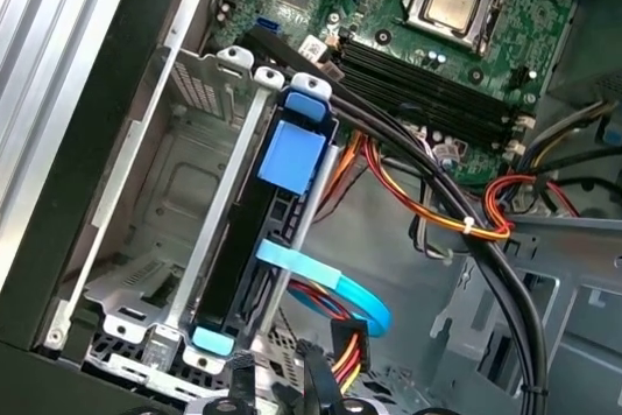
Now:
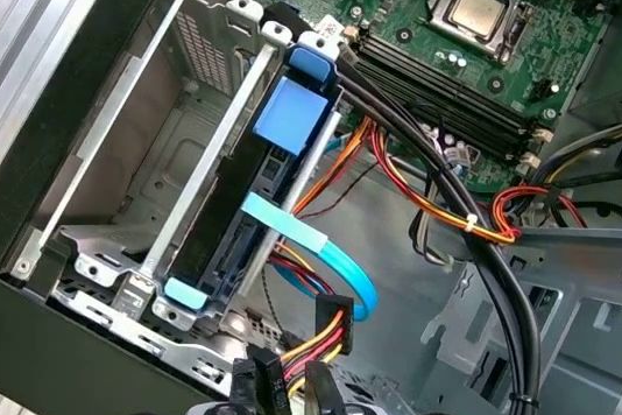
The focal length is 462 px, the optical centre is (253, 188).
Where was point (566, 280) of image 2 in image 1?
[562, 268]
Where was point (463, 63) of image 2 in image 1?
[442, 59]
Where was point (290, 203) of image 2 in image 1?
[300, 240]
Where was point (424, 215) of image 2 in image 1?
[422, 218]
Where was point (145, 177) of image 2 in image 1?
[145, 205]
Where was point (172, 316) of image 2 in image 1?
[203, 362]
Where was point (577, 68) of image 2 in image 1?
[551, 50]
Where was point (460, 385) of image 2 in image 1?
[470, 371]
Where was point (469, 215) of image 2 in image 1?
[466, 217]
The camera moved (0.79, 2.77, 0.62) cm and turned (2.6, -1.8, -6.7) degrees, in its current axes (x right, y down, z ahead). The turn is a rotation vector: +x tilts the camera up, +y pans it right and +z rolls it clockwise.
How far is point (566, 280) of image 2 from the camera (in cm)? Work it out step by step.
Same point in image 1: (562, 268)
Lens distortion: small
Without the rotation = (562, 268) rotated by (-2.6, 1.8, 6.7) degrees = (574, 329)
Parallax in y = 329 − 280 = 49 px
Pixels from centre = 329 − 188 = 141 px
Depth = (focal length × move down − pixels from centre × move ahead) ÷ parallax = (462 × 2.77 − 141 × 0.62) ÷ 49 = (1279.74 − 87.42) ÷ 49 = 1192.32 ÷ 49 = 24.3 cm
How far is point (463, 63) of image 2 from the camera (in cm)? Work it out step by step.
Same point in image 1: (442, 59)
Lens distortion: small
Without the rotation = (442, 59) rotated by (-2.6, 1.8, 6.7) degrees = (470, 103)
Parallax in y = 103 − 63 = 40 px
Pixels from centre = 103 − 188 = -85 px
Depth = (focal length × move down − pixels from centre × move ahead) ÷ parallax = (462 × 2.77 − (-85) × 0.62) ÷ 40 = (1279.74 − (-52.7)) ÷ 40 = 1332.44 ÷ 40 = 33.3 cm
